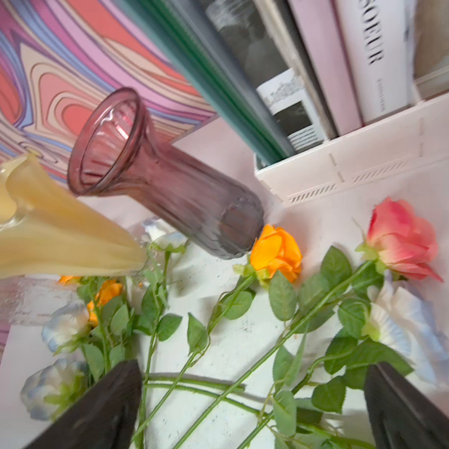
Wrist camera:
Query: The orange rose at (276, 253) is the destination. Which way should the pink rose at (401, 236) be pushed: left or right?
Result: left
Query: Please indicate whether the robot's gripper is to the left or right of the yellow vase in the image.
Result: right
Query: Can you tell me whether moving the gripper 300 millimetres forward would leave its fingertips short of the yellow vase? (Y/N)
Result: N
